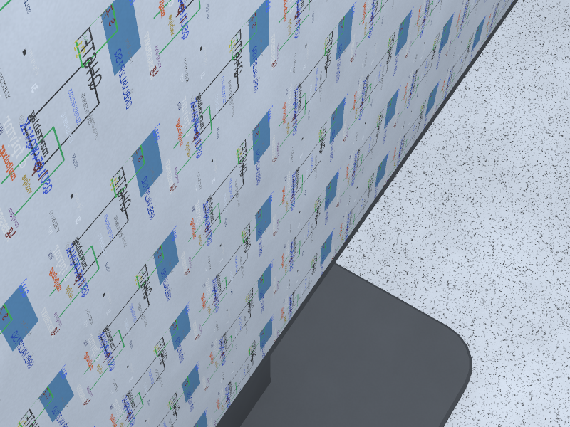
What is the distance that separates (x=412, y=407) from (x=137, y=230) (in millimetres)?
317

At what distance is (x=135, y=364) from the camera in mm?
326

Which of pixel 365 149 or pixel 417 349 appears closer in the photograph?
pixel 365 149

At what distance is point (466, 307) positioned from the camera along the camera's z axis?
59.9 cm

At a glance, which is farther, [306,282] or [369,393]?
[369,393]

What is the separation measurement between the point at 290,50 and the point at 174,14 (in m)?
0.081

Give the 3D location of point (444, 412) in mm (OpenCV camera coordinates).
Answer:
(85, 106, 556)

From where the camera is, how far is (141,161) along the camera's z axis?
0.257 metres

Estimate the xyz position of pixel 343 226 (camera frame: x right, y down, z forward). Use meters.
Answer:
(0.027, 0.006, 0.488)

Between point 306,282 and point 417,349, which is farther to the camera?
point 417,349

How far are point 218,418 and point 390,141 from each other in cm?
14.9

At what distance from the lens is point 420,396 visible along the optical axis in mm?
561

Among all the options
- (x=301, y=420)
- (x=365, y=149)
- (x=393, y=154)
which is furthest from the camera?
(x=301, y=420)

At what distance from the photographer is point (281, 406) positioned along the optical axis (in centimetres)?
55.8

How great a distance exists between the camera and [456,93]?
2.218 ft

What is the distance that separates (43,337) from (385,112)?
9.16 inches

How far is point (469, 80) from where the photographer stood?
68.1 cm

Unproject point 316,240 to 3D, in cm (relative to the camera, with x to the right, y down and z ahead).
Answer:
(1.4, 1.2, 45.5)

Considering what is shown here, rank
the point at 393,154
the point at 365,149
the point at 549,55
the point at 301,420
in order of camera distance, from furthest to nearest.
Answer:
the point at 549,55 → the point at 301,420 → the point at 393,154 → the point at 365,149

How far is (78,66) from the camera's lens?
20.9 cm

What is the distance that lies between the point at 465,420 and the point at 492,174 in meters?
0.162

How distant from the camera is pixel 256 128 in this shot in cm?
31.8

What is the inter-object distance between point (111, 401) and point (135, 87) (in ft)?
0.412
